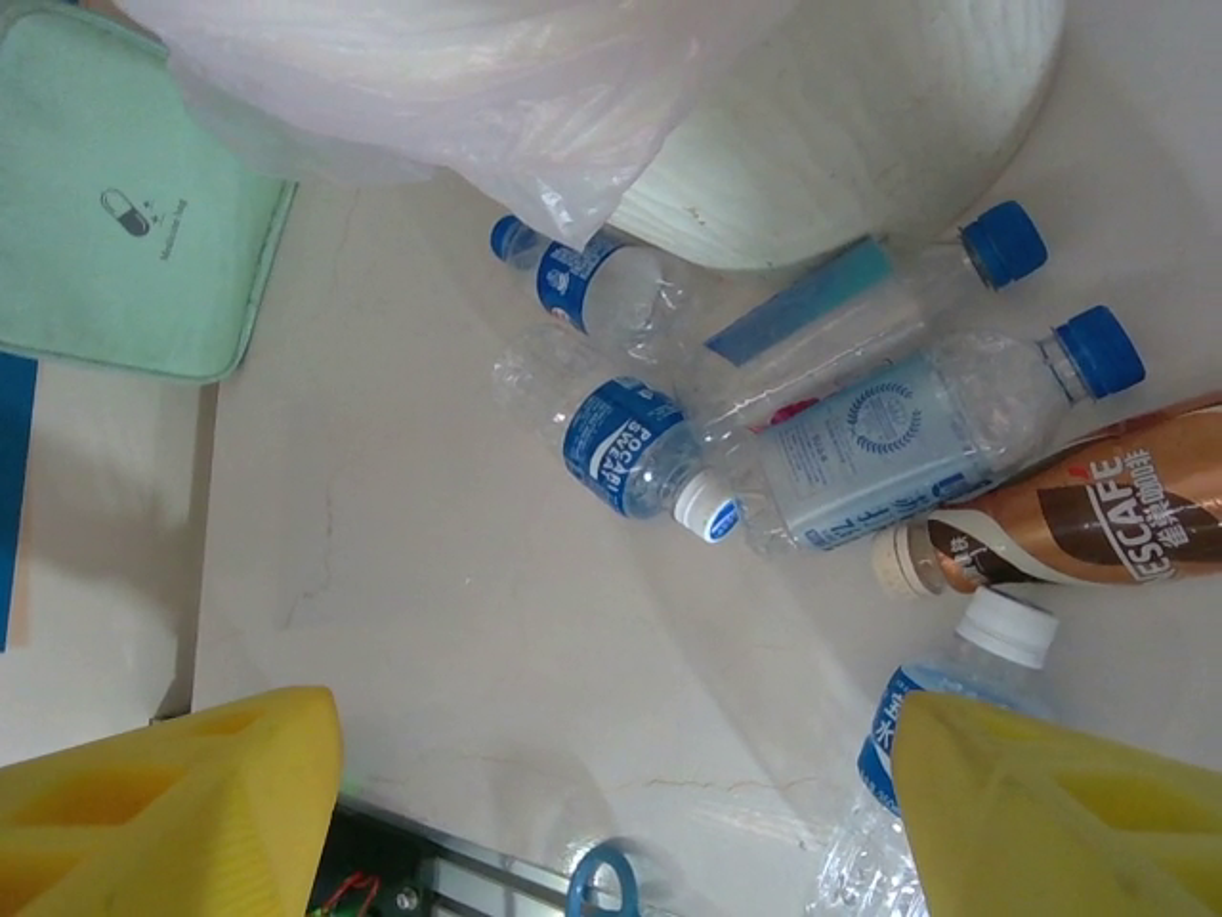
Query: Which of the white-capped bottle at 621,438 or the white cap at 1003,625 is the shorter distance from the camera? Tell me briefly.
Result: Should be the white cap.
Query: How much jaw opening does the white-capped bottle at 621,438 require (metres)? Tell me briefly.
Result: Something like 0.060 m.
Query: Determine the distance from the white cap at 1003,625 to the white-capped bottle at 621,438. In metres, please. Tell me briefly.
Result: Somewhere around 0.179 m.
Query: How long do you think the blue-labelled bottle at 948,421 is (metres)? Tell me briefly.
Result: About 0.159 m.
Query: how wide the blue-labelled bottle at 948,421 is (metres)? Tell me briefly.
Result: It measures about 0.058 m.
